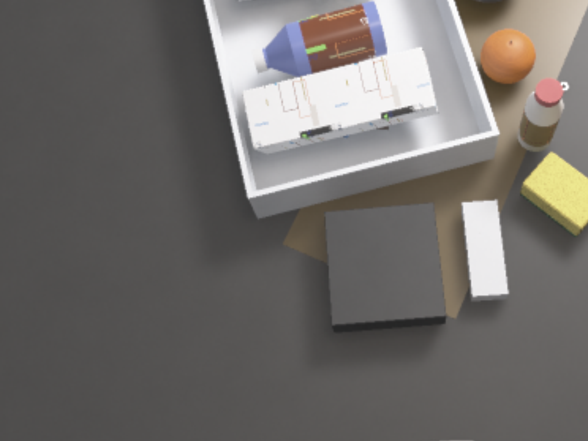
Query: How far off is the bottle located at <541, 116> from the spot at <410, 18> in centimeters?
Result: approximately 25.5 centimeters
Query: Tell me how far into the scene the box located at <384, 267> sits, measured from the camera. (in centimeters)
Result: approximately 105.5 centimeters
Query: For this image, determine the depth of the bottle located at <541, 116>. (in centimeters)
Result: approximately 103.3 centimeters
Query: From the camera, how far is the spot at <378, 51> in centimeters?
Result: approximately 110.7 centimeters
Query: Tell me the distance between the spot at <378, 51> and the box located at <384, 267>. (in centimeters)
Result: approximately 26.4 centimeters
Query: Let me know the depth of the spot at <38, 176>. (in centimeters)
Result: approximately 119.0 centimeters
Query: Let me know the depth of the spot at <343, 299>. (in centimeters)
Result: approximately 104.9 centimeters
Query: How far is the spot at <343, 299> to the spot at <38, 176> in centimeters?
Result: approximately 43.3 centimeters
